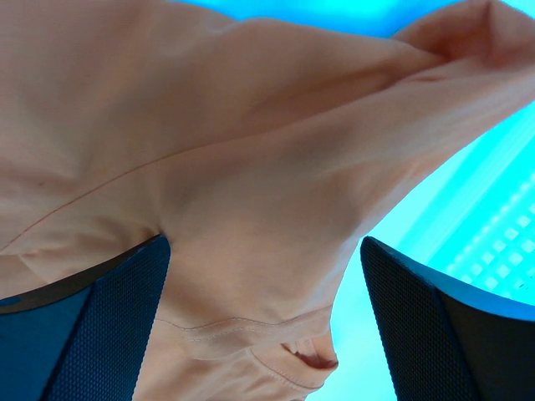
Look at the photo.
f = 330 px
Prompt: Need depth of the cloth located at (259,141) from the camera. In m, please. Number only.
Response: 0.133

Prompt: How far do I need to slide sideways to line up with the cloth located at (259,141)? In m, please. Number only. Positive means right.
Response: -0.001

